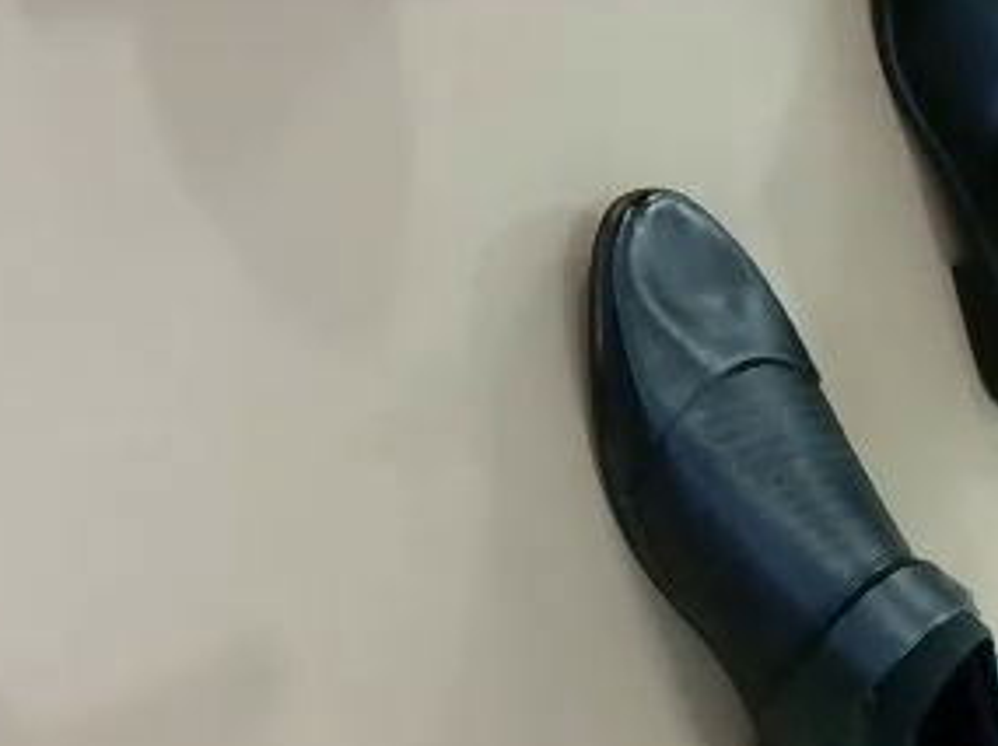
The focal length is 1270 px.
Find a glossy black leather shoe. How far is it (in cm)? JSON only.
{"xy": [859, 656], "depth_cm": 36.9}
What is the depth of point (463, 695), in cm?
38.0
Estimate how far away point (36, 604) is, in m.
0.300
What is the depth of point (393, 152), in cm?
36.1
